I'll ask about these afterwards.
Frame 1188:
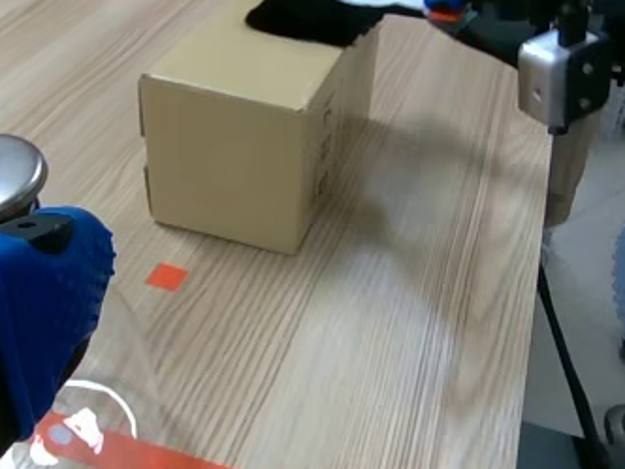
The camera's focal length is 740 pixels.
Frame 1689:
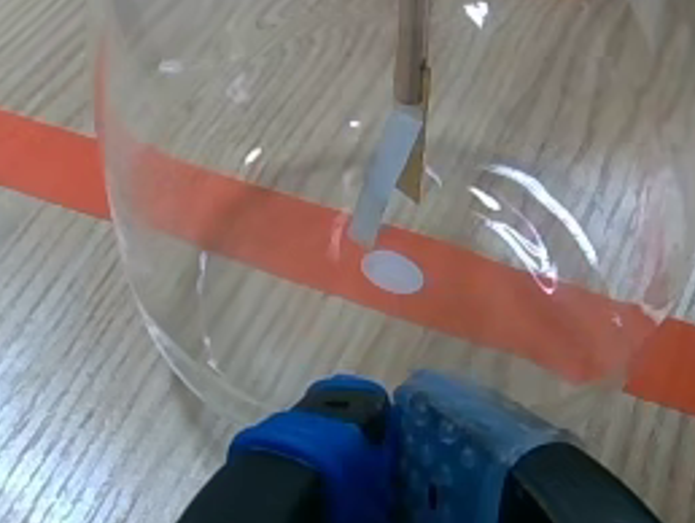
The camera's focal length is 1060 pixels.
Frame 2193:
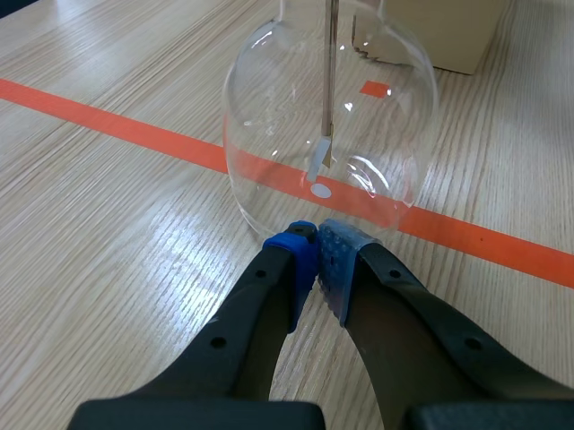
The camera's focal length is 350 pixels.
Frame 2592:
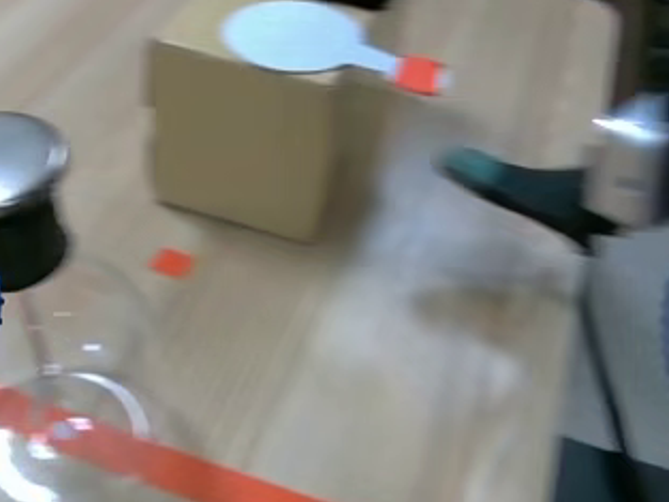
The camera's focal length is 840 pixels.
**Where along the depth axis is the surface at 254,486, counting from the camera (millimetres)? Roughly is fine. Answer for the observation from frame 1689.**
118 millimeters

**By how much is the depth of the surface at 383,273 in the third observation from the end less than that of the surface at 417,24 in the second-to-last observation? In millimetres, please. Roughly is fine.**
56 millimeters

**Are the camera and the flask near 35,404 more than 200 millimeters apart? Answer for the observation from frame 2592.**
yes

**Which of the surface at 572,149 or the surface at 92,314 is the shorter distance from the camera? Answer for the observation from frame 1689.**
the surface at 92,314

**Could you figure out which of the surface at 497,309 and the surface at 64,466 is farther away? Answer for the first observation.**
the surface at 497,309

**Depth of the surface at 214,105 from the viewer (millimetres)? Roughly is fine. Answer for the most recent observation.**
421 millimeters

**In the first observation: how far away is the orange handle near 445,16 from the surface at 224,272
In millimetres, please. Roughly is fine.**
212 millimeters

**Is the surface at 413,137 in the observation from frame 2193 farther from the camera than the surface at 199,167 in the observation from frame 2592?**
no

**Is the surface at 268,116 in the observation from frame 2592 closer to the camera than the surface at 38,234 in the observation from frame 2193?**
no

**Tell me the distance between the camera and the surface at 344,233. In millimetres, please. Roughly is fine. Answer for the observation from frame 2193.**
135 millimeters

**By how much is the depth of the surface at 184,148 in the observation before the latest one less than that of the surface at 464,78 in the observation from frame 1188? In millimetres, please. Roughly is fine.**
403 millimeters

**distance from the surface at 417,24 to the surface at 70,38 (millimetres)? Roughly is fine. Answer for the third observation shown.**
311 millimeters

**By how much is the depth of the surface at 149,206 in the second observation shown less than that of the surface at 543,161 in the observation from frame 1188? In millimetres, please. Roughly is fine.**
325 millimeters

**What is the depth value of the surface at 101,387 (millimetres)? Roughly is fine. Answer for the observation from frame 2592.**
377 millimeters

